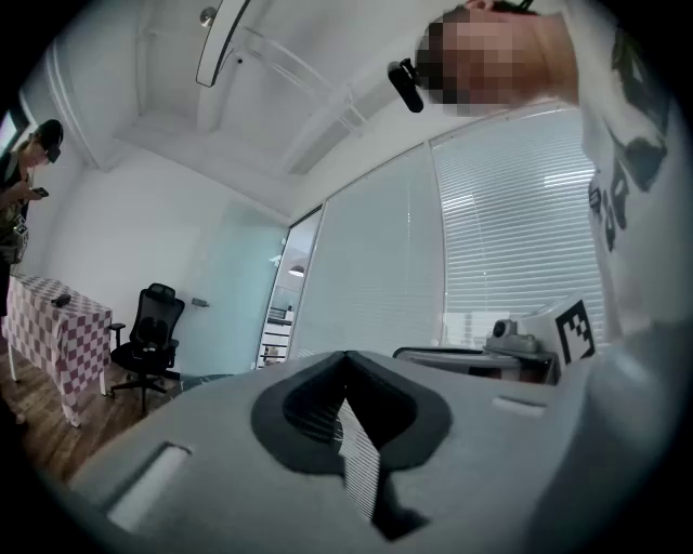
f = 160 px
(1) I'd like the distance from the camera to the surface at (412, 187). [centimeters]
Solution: Looks like 90.4 cm.
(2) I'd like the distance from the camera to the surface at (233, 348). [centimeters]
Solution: Looks like 169.7 cm.
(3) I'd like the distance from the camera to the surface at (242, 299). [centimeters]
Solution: Looks like 184.4 cm.
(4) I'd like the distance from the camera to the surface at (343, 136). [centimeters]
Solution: Looks like 204.5 cm.
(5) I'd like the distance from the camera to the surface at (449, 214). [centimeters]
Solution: Looks like 69.5 cm.
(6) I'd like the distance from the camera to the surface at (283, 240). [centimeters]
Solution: Looks like 230.5 cm.
